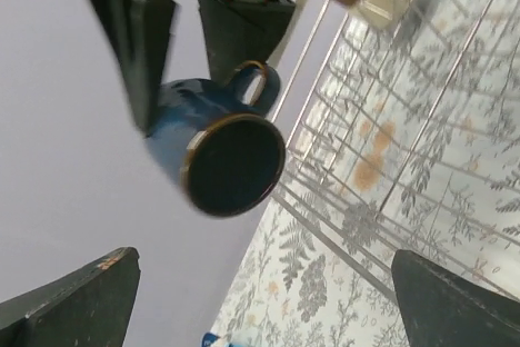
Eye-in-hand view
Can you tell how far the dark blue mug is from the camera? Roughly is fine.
23 cm
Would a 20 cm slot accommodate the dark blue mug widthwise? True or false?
true
